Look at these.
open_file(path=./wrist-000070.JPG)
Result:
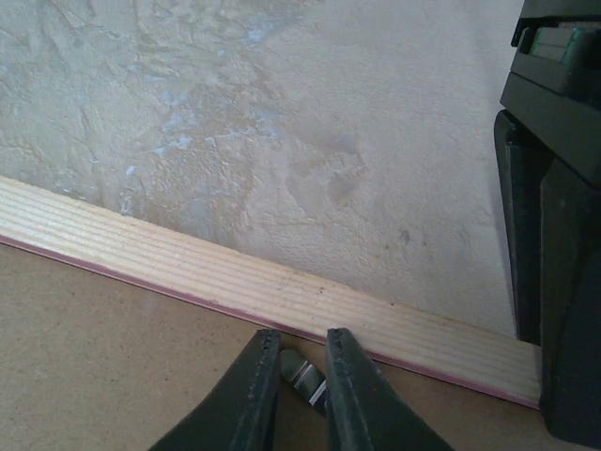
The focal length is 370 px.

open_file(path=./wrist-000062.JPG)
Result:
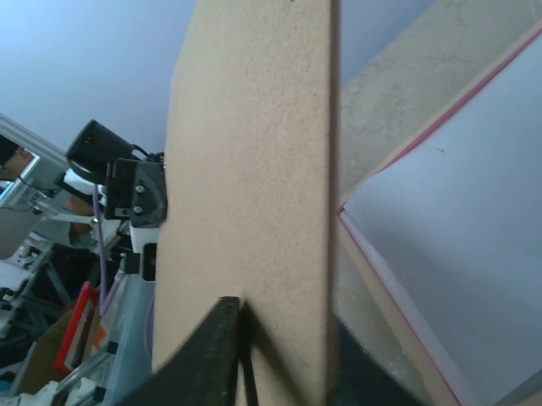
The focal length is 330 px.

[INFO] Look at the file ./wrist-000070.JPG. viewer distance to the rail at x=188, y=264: 0.110 meters
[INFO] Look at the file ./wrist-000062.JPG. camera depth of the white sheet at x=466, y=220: 0.368 meters
